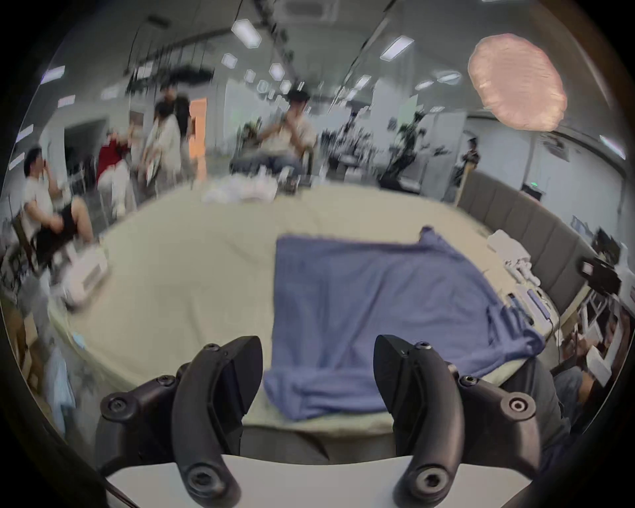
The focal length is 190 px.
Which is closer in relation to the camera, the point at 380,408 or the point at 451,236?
the point at 380,408

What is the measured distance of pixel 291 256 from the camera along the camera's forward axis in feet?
1.406

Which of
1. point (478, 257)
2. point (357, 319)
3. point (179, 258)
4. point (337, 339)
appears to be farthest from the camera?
point (478, 257)

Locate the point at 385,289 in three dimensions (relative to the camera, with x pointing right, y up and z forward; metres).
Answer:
(0.141, -0.075, 0.375)

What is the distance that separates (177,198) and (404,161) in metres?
2.926

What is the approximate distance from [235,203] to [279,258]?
397 mm

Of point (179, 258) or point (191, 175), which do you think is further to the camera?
point (191, 175)

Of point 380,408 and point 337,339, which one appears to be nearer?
point 380,408

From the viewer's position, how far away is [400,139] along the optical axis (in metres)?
2.510

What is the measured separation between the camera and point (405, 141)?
2.386m

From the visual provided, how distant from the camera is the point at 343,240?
512 mm

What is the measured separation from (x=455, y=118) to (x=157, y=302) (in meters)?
3.792

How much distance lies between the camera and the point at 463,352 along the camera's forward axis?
0.818ft

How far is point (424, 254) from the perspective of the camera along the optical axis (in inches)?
20.47

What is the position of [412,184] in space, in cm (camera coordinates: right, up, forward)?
(146.8, 109.1, 256.0)

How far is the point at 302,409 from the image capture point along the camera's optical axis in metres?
0.163

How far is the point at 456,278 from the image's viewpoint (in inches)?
16.96

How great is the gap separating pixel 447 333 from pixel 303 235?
0.431 meters

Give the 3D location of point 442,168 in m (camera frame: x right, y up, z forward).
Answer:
(2.123, 1.466, 2.542)

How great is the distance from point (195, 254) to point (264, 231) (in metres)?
0.201

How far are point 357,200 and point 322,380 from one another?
0.805m

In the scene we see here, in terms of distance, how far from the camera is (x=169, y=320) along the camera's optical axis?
24.1 cm

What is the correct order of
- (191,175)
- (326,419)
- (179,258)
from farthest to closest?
(191,175)
(179,258)
(326,419)
